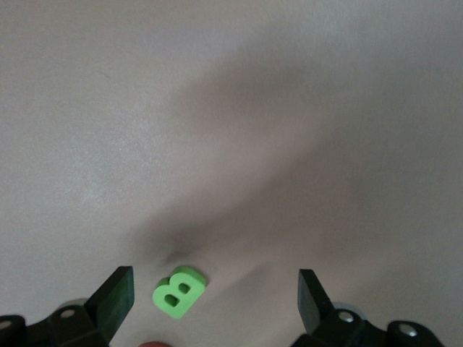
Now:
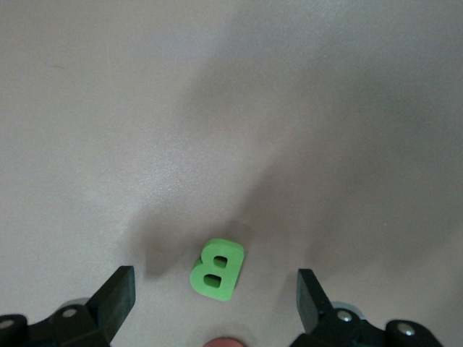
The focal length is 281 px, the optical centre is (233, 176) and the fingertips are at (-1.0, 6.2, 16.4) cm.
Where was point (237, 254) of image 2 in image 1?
[199, 286]
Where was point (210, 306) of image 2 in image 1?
[162, 318]
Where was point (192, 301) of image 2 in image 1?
[148, 310]
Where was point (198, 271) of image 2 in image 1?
[162, 289]
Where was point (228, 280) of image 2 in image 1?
[184, 303]
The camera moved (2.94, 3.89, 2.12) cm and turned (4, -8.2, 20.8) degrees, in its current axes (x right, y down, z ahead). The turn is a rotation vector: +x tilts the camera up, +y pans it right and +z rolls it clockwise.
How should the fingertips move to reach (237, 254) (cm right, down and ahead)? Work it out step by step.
Match in image 1: (199, 286)
Lens distortion: small
Without the rotation = (199, 286) rotated by (-4, 8.2, -20.8) degrees = (284, 307)
Shift in y = 307 − 254 = 53 px
Pixels from centre = 307 − 176 = 131 px
Depth = (focal length × move down − pixels from centre × move ahead) / shift = (281 × 3.89 − 131 × 2.12) / 53 = (1093.09 − 277.72) / 53 = 815.37 / 53 = 15.4 cm
Right of the camera = (x − centre x) × depth / focal length = (237 − 233) × 15.4 / 281 = 0.2 cm
Down from the camera = (y − centre y) × depth / focal length = (254 − 176) × 15.4 / 281 = 4.3 cm
Offset = (right, down, depth) − fingertips = (0.2, 4.3, 15.4) − (-1.0, 6.2, 16.4) = (1.2, -1.9, -1.0) cm
Would closing now pinch that exact spot? no
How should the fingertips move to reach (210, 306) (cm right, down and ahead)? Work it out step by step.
Match in image 1: (162, 318)
Lens distortion: small
Without the rotation = (162, 318) rotated by (-4, 8.2, -20.8) degrees = (260, 351)
Shift in x = 260 − 210 = 50 px
Pixels from centre = 260 − 233 = 27 px
Depth = (focal length × move right − pixels from centre × move ahead) / shift = (281 × 2.94 − 27 × 2.12) / 50 = (826.14 − 57.24) / 50 = 768.9 / 50 = 15.4 cm
Right of the camera = (x − centre x) × depth / focal length = (210 − 233) × 15.4 / 281 = -1.3 cm
Down from the camera = (y − centre y) × depth / focal length = (306 − 176) × 15.4 / 281 = 7.1 cm
Offset = (right, down, depth) − fingertips = (-1.3, 7.1, 15.4) − (-1.0, 6.2, 16.4) = (-0.3, 0.9, -1.0) cm
Would closing now pinch that exact spot? yes
